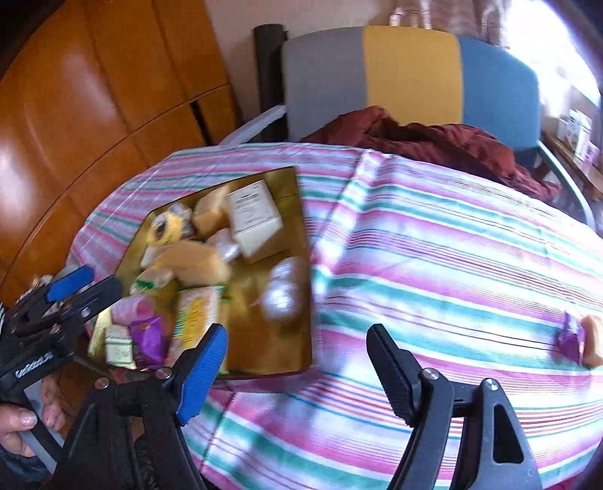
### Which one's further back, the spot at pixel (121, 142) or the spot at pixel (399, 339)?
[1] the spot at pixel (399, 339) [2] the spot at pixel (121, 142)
[2]

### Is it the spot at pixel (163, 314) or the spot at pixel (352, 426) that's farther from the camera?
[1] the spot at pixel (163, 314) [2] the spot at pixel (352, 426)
[1]

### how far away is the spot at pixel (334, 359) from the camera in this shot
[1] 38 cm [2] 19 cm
[2]

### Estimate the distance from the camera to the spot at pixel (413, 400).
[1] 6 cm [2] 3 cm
[1]

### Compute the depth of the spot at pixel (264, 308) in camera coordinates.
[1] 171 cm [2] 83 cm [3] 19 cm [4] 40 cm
[3]

